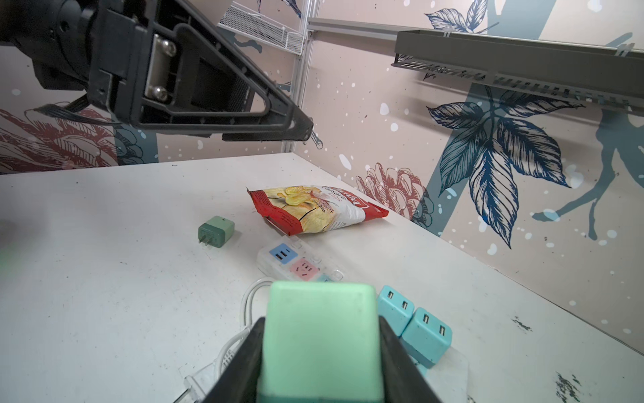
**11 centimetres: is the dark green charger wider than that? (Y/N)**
N

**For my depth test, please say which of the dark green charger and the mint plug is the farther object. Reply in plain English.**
The farther one is the dark green charger.

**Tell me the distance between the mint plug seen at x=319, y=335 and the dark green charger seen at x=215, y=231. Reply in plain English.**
Just about 33.5 centimetres.

